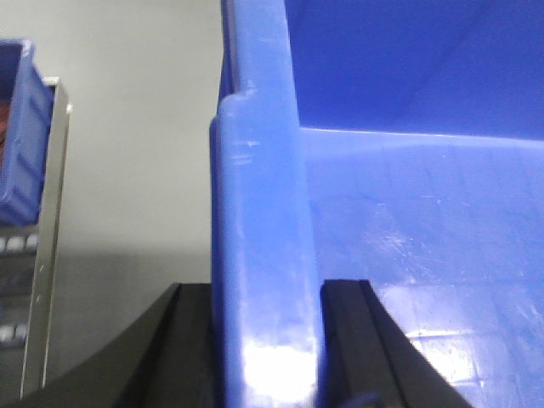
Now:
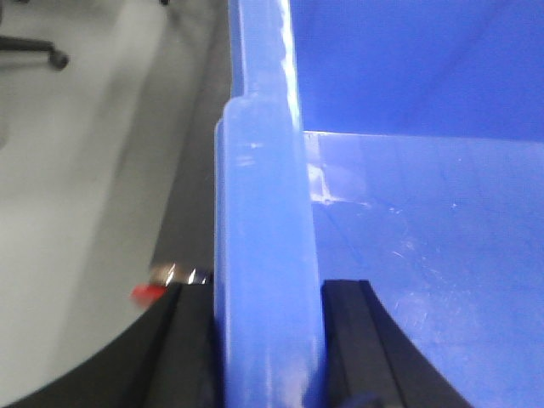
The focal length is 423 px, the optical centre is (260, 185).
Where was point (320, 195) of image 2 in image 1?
hidden
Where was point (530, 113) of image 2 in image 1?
[502, 104]
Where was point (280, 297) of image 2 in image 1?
moved
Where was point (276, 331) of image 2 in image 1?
moved
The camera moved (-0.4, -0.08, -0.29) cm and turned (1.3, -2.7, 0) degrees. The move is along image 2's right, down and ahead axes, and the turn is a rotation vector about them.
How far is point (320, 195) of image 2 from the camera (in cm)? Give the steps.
In image 1: hidden, so can't triangulate
Estimated depth ≈ 30.2 cm
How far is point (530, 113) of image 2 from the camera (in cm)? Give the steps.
In image 1: (502, 104)
Lens distortion: small
With the camera's turn undone = (502, 104) rotated by (-1.3, 2.7, 0) degrees = (528, 112)
Disparity in x = 528 - 530 = -2 px, too small to triangulate
Estimated depth ≈ 30.6 cm
